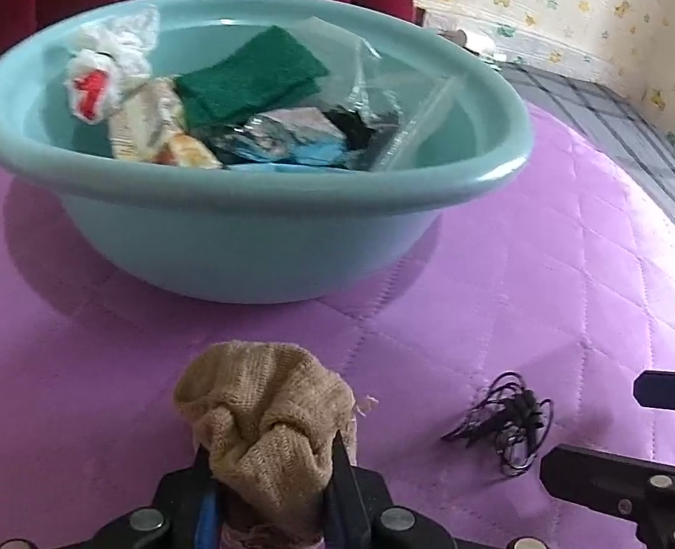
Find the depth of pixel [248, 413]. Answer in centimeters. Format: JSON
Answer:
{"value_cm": 10}
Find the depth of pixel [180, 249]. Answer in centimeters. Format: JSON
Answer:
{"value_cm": 14}
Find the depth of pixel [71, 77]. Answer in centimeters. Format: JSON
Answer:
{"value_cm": 19}
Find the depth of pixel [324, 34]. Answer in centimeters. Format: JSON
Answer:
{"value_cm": 24}
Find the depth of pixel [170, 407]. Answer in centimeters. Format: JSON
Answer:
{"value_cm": 16}
